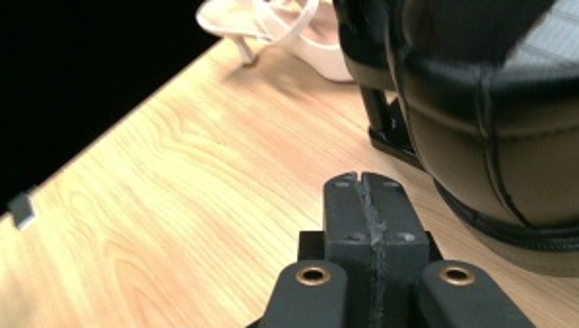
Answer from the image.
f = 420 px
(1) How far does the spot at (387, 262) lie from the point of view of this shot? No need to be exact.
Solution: roughly 3 in
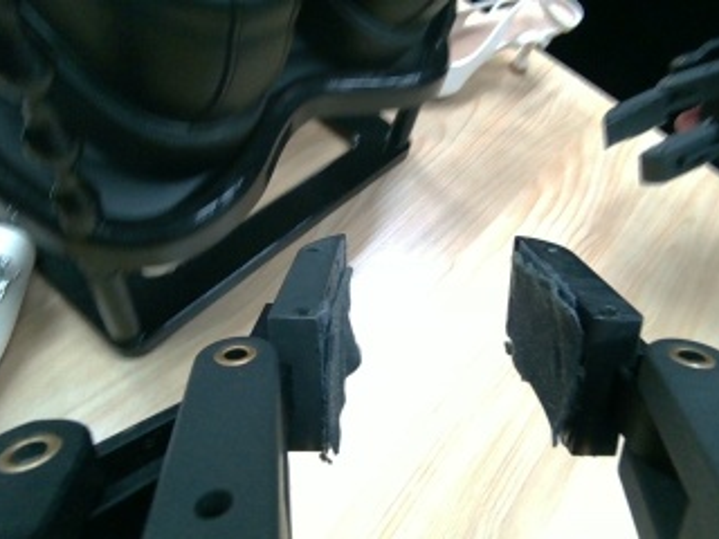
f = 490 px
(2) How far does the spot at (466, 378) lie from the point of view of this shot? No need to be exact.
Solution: roughly 12 in
